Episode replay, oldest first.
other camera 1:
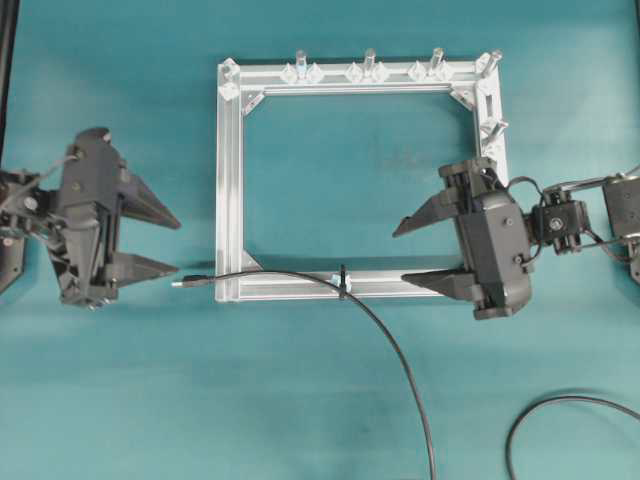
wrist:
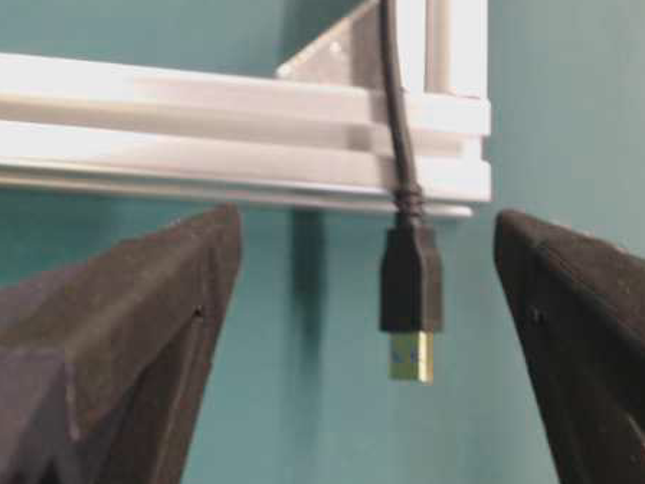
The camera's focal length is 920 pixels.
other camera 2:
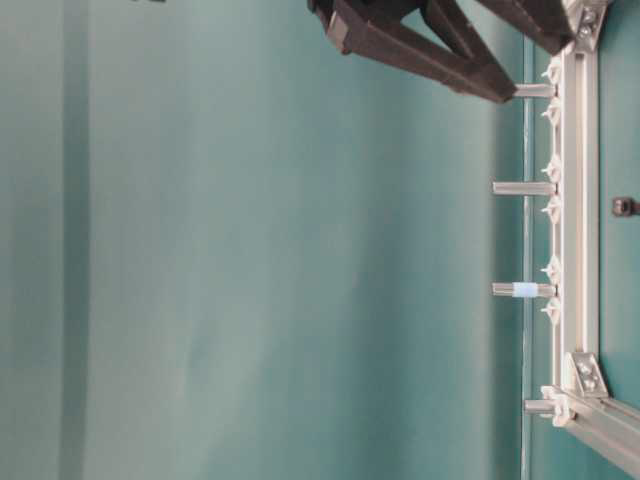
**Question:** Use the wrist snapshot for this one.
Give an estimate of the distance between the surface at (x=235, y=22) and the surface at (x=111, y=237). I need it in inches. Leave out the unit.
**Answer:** 3.0

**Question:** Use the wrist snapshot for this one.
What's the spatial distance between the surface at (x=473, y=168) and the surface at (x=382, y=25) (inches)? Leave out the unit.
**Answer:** 1.9

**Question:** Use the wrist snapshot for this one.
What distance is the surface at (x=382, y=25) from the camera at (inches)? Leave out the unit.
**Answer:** 10.4

